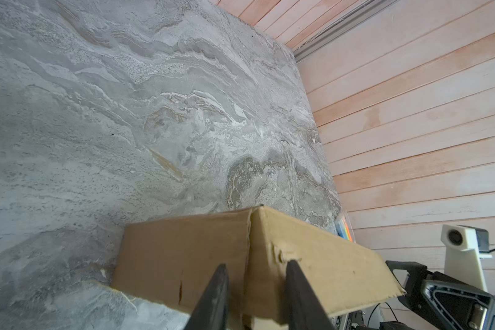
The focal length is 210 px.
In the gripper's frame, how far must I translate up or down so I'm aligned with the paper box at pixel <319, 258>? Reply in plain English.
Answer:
Move the gripper 21 mm down.
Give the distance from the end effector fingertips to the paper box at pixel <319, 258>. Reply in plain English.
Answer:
50 mm, roughly.
